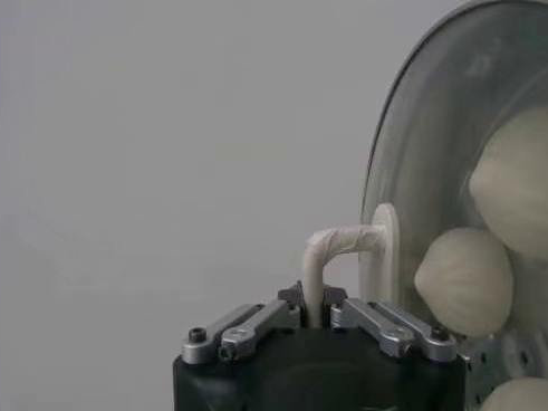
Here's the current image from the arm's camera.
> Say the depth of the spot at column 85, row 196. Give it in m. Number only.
0.482
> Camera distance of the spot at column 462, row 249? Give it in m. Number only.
0.245
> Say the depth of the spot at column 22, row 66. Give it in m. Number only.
0.479
